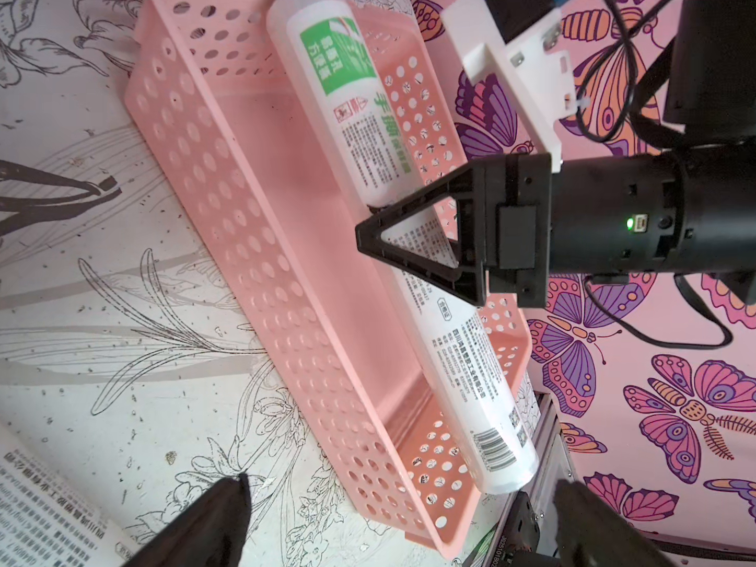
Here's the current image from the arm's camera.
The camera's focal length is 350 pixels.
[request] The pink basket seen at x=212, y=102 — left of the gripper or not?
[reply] Yes
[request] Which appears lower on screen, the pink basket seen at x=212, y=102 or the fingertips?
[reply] The fingertips are lower in the photo.
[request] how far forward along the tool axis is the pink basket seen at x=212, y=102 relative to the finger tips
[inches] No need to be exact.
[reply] Looks like 5 inches.
